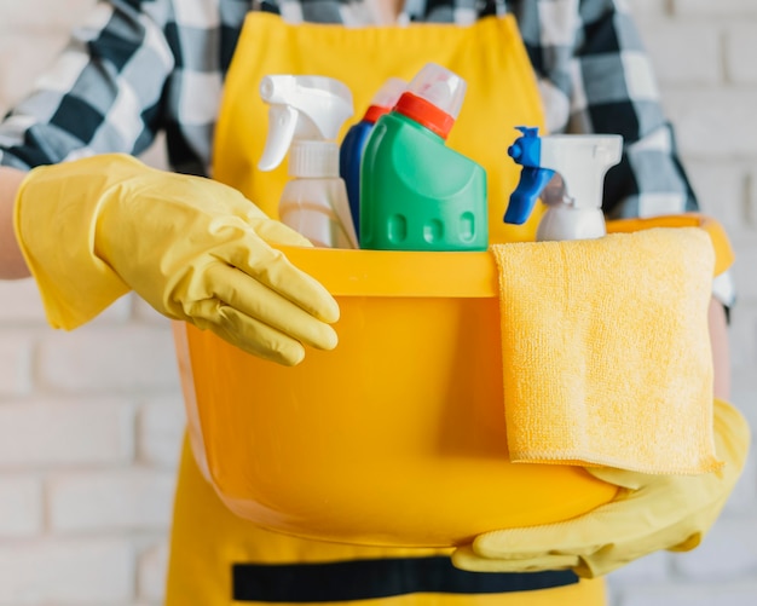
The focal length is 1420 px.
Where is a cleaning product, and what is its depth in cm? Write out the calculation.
Position in the image: (421, 174)
Endpoints: (421, 249), (426, 65)
Apparent size = √((426 − 421)² + (249 − 65)²) = 184 px
Real size ≈ 15.6 cm
Distance from the camera = focal length × real size / apparent size = 1420 × 15.6 / 184 = 120.4 cm
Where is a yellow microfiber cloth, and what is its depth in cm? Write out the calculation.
Position in the image: (610, 351)
Endpoints: (595, 240), (627, 467)
Apparent size = √((627 − 595)² + (467 − 240)²) = 229 px
Real size ≈ 18.6 cm
Distance from the camera = focal length × real size / apparent size = 1420 × 18.6 / 229 = 115.3 cm
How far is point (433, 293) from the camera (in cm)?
109.9
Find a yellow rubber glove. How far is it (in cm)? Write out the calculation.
Position in the image: (167, 255)
Endpoints: (17, 202), (336, 313)
Apparent size = √((336 − 17)² + (313 − 202)²) = 338 px
Real size ≈ 28.0 cm
Distance from the camera = focal length × real size / apparent size = 1420 × 28.0 / 338 = 117.6 cm
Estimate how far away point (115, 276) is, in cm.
121.2
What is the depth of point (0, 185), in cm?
129.4
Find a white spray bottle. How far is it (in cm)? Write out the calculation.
Position in the image: (310, 155)
Endpoints: (296, 76), (324, 246)
Apparent size = √((324 − 296)² + (246 − 76)²) = 172 px
Real size ≈ 15.8 cm
Distance from the camera = focal length × real size / apparent size = 1420 × 15.8 / 172 = 130.4 cm
